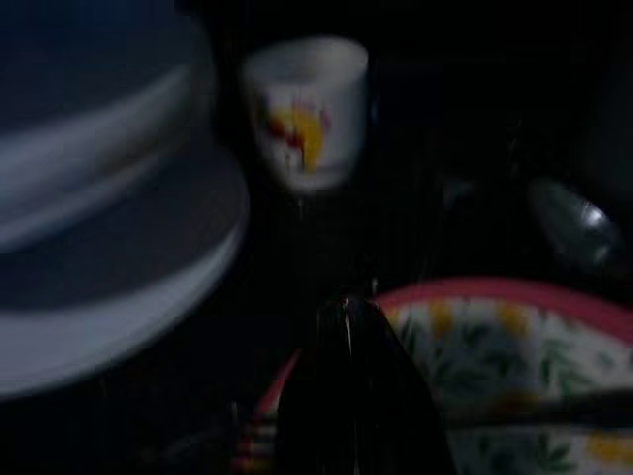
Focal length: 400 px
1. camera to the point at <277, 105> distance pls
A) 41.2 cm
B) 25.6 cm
B
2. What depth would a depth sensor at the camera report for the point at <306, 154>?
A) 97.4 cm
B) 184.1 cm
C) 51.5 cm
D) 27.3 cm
D
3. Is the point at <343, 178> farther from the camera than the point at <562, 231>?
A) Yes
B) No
A
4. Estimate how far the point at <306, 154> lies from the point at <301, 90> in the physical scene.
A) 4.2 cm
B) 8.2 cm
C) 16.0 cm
A
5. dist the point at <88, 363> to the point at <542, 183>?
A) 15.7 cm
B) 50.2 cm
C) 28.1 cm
C
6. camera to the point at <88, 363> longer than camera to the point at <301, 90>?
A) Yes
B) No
B
